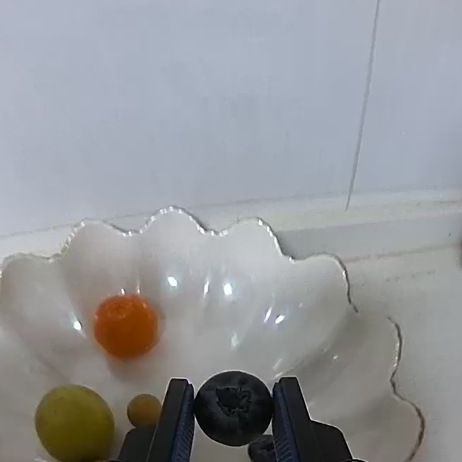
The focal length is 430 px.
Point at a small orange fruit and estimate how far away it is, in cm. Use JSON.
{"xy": [125, 326], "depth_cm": 28.4}
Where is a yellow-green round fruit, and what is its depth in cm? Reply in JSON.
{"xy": [75, 421], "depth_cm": 21.9}
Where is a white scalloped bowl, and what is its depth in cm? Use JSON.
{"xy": [296, 298], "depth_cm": 28.8}
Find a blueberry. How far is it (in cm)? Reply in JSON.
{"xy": [234, 407], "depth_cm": 11.6}
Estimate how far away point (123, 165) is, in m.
0.294
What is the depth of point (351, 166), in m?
0.331
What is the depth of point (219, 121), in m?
0.285
